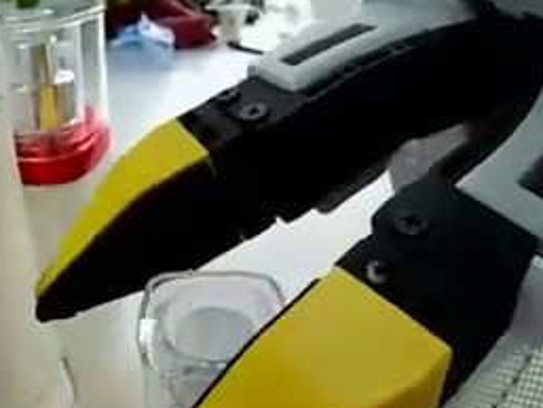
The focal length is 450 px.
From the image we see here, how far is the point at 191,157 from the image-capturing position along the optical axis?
0.284 ft

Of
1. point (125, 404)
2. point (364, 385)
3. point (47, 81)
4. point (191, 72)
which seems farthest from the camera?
point (191, 72)

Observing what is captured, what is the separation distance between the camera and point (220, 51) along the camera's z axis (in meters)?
0.849

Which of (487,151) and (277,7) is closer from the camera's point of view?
(487,151)

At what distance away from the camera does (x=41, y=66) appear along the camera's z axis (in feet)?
0.354

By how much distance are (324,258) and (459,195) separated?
24.6 cm

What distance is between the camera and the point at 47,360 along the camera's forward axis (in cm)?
11.6

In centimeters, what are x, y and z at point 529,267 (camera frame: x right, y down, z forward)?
(3.7, 0.7, 5.5)

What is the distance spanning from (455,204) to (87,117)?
0.342 feet

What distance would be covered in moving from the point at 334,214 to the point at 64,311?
29.3 cm

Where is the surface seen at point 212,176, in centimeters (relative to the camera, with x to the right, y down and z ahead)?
(-1.2, -0.5, 8.8)

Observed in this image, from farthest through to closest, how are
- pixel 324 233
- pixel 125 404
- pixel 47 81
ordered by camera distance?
pixel 324 233 → pixel 125 404 → pixel 47 81

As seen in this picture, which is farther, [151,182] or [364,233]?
[364,233]

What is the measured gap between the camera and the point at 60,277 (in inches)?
3.22

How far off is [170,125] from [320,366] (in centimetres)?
6.2

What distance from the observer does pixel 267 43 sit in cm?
98.9

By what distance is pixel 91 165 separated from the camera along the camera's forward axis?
124 millimetres

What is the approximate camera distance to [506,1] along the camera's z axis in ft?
0.291

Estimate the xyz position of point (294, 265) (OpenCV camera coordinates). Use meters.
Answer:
(0.016, 0.040, 0.296)

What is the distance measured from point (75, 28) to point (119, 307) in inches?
6.59

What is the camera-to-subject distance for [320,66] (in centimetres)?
9.8

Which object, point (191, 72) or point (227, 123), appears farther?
point (191, 72)

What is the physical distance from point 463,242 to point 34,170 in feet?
0.352
